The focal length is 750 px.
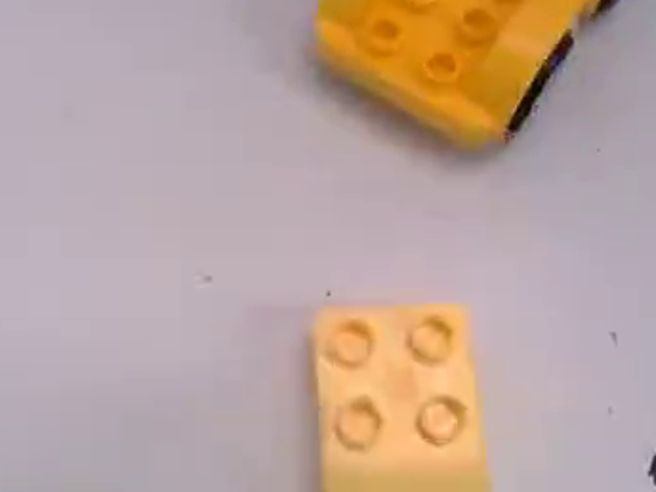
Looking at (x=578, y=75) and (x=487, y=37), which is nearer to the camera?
(x=487, y=37)

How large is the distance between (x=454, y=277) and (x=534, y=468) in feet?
0.15

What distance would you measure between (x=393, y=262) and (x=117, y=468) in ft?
0.26

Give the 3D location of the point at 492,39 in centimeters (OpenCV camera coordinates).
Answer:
(3.9, -5.0, 17.9)

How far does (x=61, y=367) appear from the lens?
0.17 meters

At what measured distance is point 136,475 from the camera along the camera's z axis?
6.31 inches

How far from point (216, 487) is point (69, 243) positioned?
69mm

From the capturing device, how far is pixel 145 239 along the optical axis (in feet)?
0.59

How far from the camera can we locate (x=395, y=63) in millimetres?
179

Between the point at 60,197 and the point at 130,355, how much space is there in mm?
46

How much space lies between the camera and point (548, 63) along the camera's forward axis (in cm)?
17.4

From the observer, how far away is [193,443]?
0.16 m

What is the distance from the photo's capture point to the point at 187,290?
177 millimetres

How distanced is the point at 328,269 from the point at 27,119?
90mm

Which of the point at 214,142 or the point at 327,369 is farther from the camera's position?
the point at 214,142

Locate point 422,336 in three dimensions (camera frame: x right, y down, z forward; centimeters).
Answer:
(1.9, 1.9, 15.4)

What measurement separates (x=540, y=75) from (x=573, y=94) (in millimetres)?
30

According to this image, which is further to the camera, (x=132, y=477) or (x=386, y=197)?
(x=386, y=197)

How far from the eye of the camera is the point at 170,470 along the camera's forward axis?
161mm

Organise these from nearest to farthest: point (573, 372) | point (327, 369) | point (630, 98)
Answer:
point (327, 369)
point (573, 372)
point (630, 98)

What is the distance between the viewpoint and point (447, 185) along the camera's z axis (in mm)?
189

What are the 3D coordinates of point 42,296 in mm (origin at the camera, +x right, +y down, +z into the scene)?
(-68, 12, 175)

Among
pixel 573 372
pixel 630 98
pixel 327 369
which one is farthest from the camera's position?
pixel 630 98
